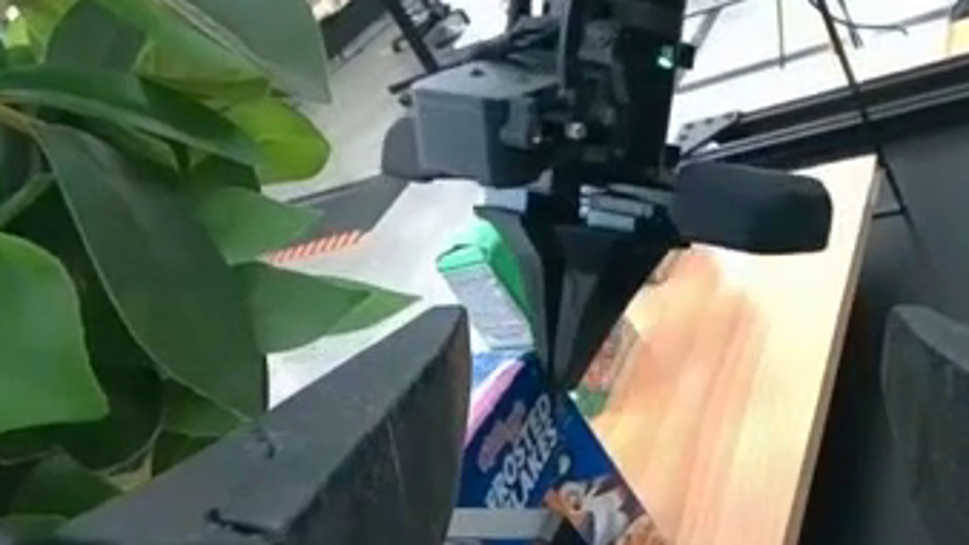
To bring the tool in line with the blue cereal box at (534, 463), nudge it left.
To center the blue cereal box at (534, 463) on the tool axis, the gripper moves 4 centimeters left and 18 centimeters down.
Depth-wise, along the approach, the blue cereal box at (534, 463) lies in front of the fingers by 21 centimeters.
